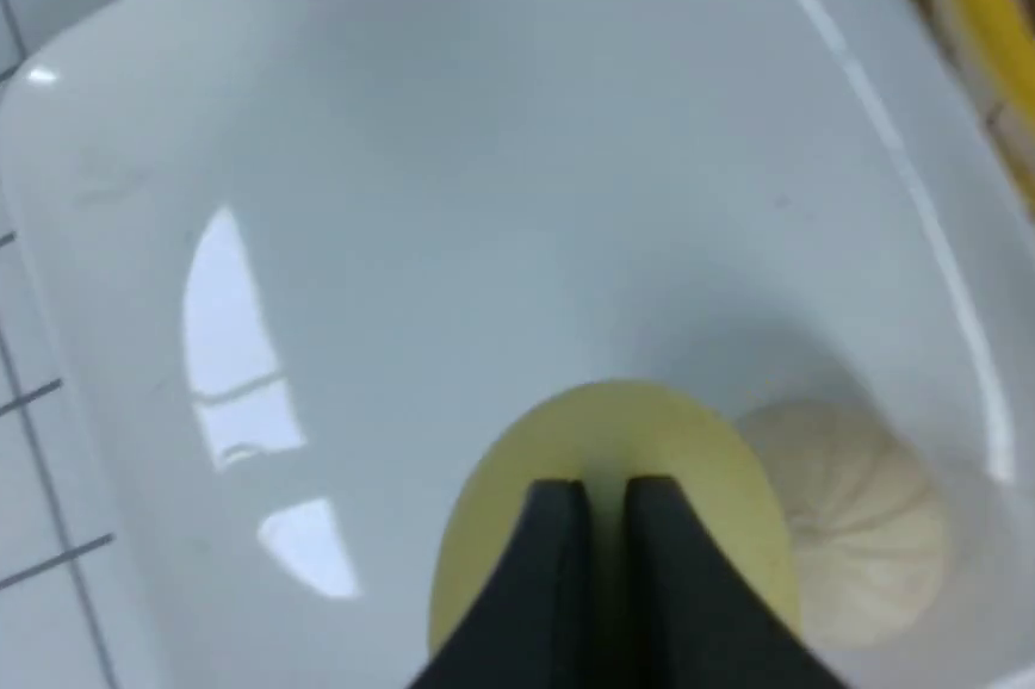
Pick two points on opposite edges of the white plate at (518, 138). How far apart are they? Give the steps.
Actual span: about 24.3 cm
Edges: (104, 461), (993, 163)
Span in pixels = sqrt((993 - 104)^2 + (461 - 163)^2) = 938 px
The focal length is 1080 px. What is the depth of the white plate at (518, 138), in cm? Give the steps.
Depth = focal length * actual span / span in pixels = 1080 * 24.3 / 938 = 28.0 cm
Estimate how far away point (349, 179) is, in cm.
30.3
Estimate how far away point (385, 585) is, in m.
0.287
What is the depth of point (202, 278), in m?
0.311
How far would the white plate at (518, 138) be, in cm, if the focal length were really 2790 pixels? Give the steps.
Depth = focal length * actual span / span in pixels = 2790 * 24.3 / 938 = 72.3 cm
